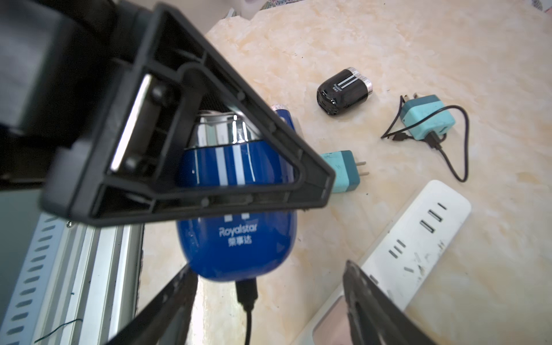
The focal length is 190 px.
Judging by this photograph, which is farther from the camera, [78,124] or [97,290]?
[97,290]

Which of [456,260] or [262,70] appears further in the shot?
[262,70]

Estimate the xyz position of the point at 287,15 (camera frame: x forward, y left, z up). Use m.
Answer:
(0.422, -0.039, 0.305)

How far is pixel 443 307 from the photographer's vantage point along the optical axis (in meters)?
0.173

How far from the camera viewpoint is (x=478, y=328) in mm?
165

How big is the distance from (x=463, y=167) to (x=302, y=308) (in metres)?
0.241

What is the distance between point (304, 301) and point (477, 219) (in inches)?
7.84

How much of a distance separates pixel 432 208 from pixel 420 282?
0.067 m

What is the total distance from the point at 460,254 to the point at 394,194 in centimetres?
7.5

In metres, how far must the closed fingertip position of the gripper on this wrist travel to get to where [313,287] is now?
0.121

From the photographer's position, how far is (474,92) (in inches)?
10.99

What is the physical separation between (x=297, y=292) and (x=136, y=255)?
0.187 meters

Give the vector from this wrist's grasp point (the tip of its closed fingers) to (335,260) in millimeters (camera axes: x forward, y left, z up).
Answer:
(104, -68, -41)

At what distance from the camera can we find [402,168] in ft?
0.778

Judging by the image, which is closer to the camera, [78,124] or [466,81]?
[78,124]

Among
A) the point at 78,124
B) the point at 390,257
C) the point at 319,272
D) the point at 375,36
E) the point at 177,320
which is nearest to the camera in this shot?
the point at 78,124

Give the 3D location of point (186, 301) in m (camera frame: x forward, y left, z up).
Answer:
(0.080, 0.034, -0.053)

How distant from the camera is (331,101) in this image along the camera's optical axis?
0.868 feet

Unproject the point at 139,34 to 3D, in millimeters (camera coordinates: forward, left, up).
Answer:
(59, 40, 38)

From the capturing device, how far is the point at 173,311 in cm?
7.1

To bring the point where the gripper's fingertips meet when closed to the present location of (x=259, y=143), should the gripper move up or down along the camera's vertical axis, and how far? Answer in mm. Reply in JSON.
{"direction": "up", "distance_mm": 59}

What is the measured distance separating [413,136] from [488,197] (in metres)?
0.095

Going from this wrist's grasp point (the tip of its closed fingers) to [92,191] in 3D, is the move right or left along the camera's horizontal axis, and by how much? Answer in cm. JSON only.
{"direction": "left", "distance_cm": 4.9}

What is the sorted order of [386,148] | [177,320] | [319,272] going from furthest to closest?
[386,148]
[319,272]
[177,320]

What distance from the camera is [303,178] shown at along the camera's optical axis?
0.071 metres

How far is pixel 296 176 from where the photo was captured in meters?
0.075

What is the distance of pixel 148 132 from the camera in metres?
0.060
